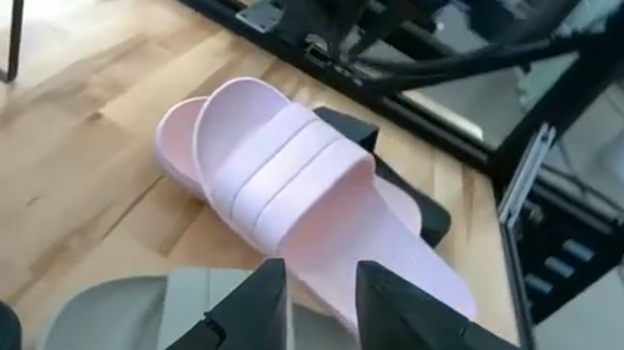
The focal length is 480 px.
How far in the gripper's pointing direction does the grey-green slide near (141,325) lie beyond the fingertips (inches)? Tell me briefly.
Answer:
5.6 inches or so.
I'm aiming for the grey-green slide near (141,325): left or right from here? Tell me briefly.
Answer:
Confirmed: left.
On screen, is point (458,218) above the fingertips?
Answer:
Yes.
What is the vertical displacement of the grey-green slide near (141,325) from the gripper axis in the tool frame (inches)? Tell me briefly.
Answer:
Approximately 4.4 inches down.
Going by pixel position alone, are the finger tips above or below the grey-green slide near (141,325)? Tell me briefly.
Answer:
The finger tips appear above the grey-green slide near (141,325) in the frame.
